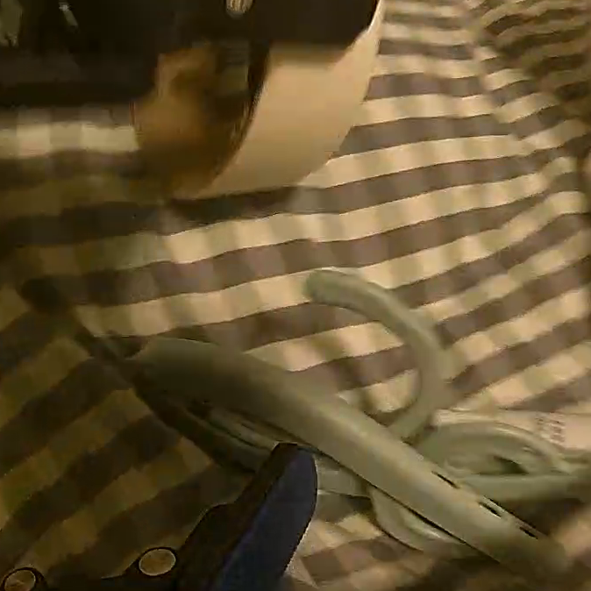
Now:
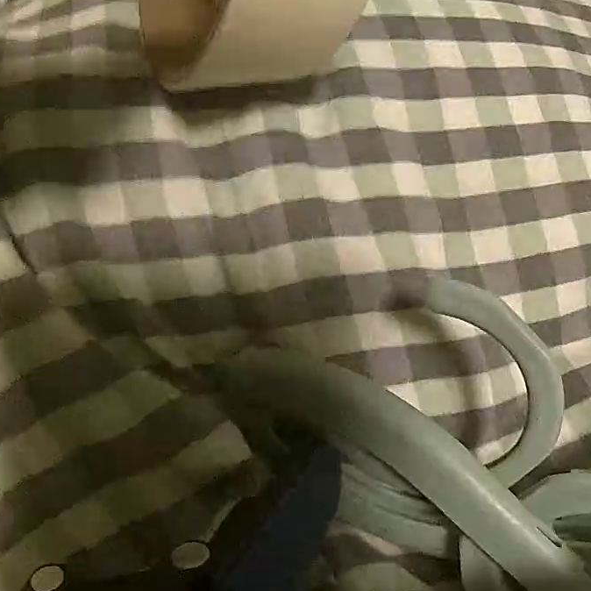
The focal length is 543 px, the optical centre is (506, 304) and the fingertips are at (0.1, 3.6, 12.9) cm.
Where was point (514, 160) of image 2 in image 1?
[373, 153]
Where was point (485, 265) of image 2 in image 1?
[353, 240]
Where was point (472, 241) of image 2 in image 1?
[342, 222]
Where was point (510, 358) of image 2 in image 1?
[385, 327]
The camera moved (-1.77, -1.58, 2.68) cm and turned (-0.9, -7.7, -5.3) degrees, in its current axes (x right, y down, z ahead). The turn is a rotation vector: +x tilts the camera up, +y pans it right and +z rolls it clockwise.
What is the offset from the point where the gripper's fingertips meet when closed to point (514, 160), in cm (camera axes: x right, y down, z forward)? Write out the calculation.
Match in image 1: (373, 153)
Lens distortion: too large to triangulate
Depth: about 14.7 cm
Right of the camera = (x - centre x) * depth / focal length = (514 - 506) * 14.7 / 543 = 0.2 cm
Down from the camera = (y - centre y) * depth / focal length = (160 - 304) * 14.7 / 543 = -3.9 cm
Offset = (right, down, depth) - fingertips = (0.2, -3.9, 14.7) - (0.1, 3.6, 12.9) = (0.1, -7.5, 1.8) cm
Between the fingers? no
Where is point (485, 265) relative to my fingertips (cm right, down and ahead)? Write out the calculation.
Match in image 1: (353, 240)
Lens distortion: too large to triangulate
Depth: about 14.0 cm
Right of the camera = (x - centre x) * depth / focal length = (485 - 506) * 14.0 / 543 = -0.5 cm
Down from the camera = (y - centre y) * depth / focal length = (265 - 304) * 14.0 / 543 = -1.0 cm
Offset = (right, down, depth) - fingertips = (-0.5, -1.0, 14.0) - (0.1, 3.6, 12.9) = (-0.6, -4.6, 1.1) cm
Between the fingers? no
